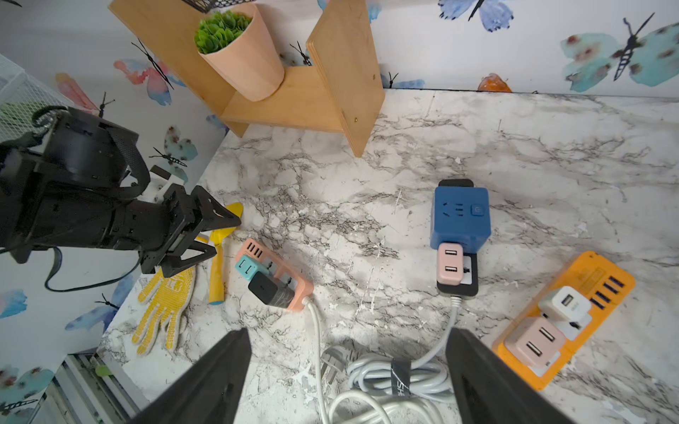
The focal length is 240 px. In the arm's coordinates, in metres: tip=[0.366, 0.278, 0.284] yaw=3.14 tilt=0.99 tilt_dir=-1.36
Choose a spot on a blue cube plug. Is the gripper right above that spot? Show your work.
Blue cube plug: pixel (461, 216)
Going straight down, the gripper lands at: (404, 347)
Error right in the picture ~ 0.089 m
Error up in the picture ~ 0.126 m
Picture right, in the arm's axes = (cos(yaw), sin(yaw)) = (cos(3.14), sin(3.14)) = (-1.000, 0.002)
Picture up, in the arm's axes = (-sin(yaw), cos(yaw)) = (-0.002, -1.000)
Move = error right * picture right + error up * picture up = 0.089 * (-1.000, 0.002) + 0.126 * (-0.002, -1.000) = (-0.089, -0.126) m
New position = tip + move = (0.366, 0.278) + (-0.089, -0.126) = (0.277, 0.152) m
Distance to move = sqrt((-0.089)**2 + (-0.126)**2) = 0.154 m
Lined up (within 0.02 m)? 0.154 >= 0.02, so no
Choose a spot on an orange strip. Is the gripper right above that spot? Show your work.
Orange strip: pixel (595, 283)
Going straight down, the gripper lands at: (404, 347)
Error right in the picture ~ 0.218 m
Error up in the picture ~ 0.060 m
Picture right, in the arm's axes = (cos(yaw), sin(yaw)) = (cos(3.14), sin(3.14)) = (-1.000, 0.002)
Picture up, in the arm's axes = (-sin(yaw), cos(yaw)) = (-0.002, -1.000)
Move = error right * picture right + error up * picture up = 0.218 * (-1.000, 0.002) + 0.060 * (-0.002, -1.000) = (-0.218, -0.060) m
New position = tip + move = (0.366, 0.278) + (-0.218, -0.060) = (0.148, 0.218) m
Distance to move = sqrt((-0.218)**2 + (-0.060)**2) = 0.226 m
Lined up (within 0.02 m)? 0.226 >= 0.02, so no
